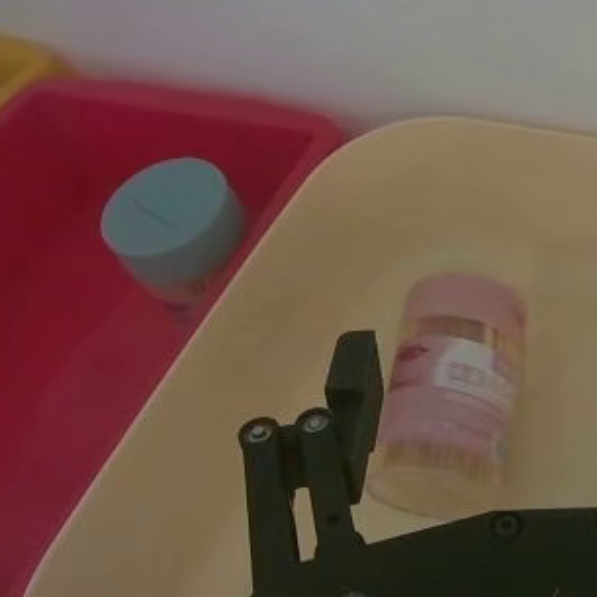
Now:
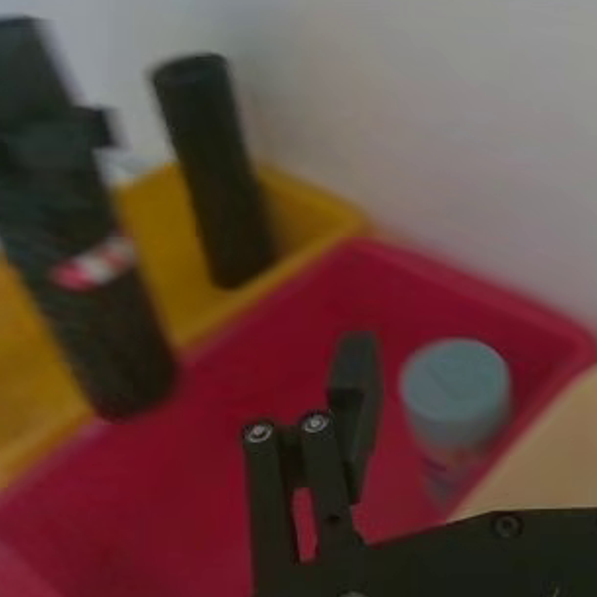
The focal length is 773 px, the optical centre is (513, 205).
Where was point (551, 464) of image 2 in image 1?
[309, 269]
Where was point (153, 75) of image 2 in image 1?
out of view
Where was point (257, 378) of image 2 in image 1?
out of view
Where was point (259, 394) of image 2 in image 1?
out of view
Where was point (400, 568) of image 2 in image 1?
on the gripper
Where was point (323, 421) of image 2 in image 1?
on the gripper
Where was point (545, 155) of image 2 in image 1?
out of view
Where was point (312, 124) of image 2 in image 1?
out of view
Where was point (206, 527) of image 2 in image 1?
out of view
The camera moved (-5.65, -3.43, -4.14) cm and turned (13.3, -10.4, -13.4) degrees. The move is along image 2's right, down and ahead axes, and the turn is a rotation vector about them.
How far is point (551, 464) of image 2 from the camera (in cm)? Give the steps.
In image 1: (309, 269)
Lens distortion: small
Corrected for the turn = (309, 269) rotated by (-13.3, 10.4, 13.4) degrees = (418, 416)
Shift in x = 418 - 551 = -133 px
Pixels from centre = 418 - 513 = -95 px
Depth = (focal length * move right - pixels from centre * move ahead) / shift = (773 * (-5.65) - (-95) * (-4.14)) / (-133) = (-4367.45 - 393.3) / (-133) = -4760.75 / (-133) = 35.8 cm
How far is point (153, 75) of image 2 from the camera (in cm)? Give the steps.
In image 1: out of view, so can't triangulate
Depth: about 46.3 cm
